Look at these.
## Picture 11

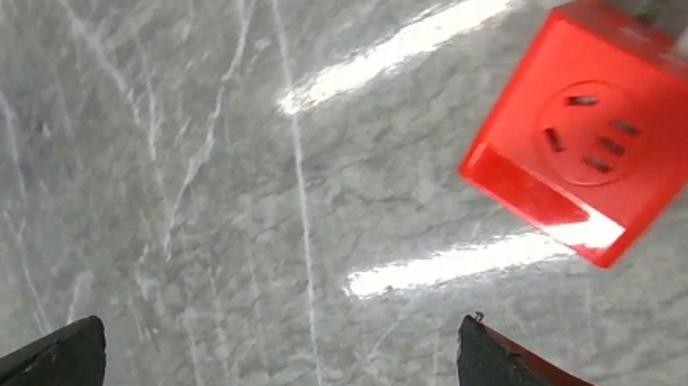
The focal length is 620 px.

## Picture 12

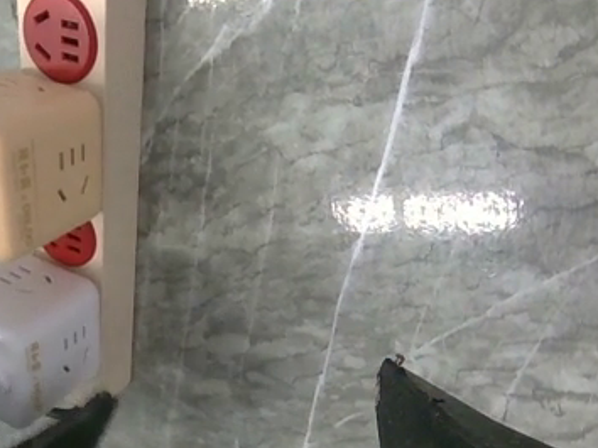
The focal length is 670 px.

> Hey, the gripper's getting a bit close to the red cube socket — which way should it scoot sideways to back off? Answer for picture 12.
right
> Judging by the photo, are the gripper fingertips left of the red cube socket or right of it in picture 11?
left
